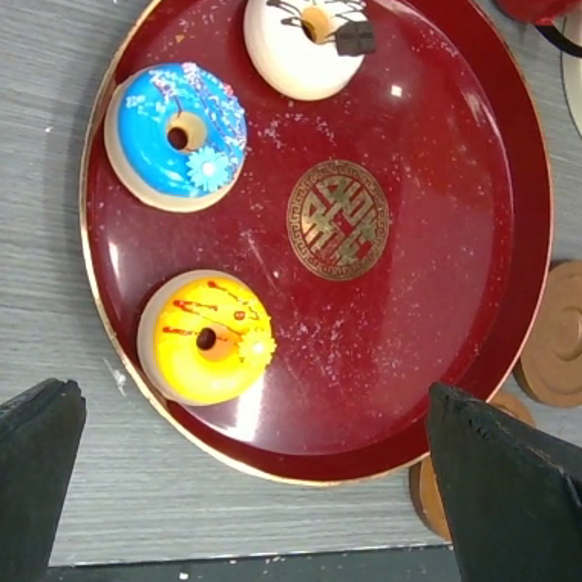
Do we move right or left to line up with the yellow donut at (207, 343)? Left!
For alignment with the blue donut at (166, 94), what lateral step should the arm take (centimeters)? 4.0 cm left, more or less.
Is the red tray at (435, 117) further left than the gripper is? no
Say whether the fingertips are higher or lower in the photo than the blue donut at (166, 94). The fingertips are lower in the photo.
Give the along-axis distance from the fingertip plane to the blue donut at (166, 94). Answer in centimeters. Looks like 17.2 cm.
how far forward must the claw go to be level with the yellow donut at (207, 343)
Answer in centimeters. Around 11.1 cm forward.
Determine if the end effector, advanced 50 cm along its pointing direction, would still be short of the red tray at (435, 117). no
